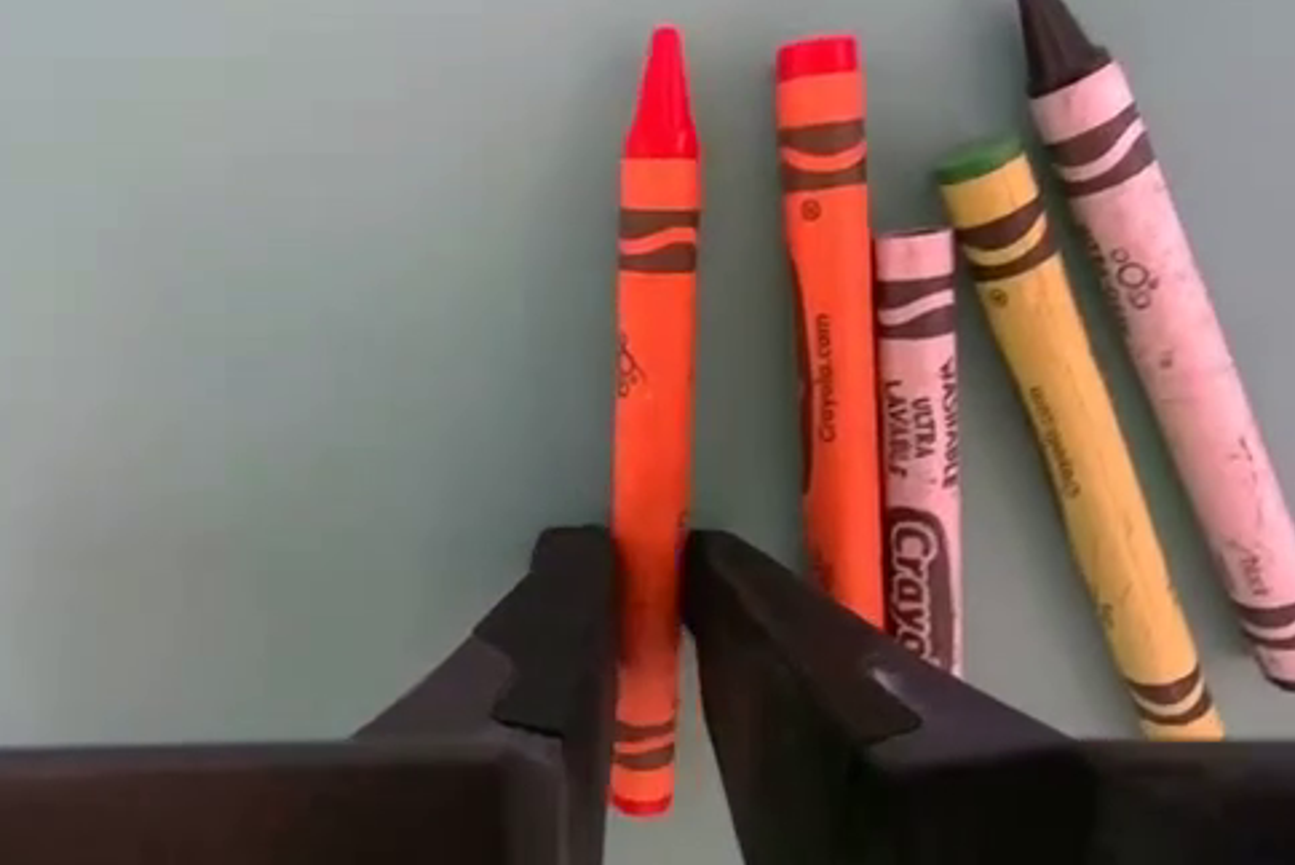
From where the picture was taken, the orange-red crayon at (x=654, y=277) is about 9 centimetres away.
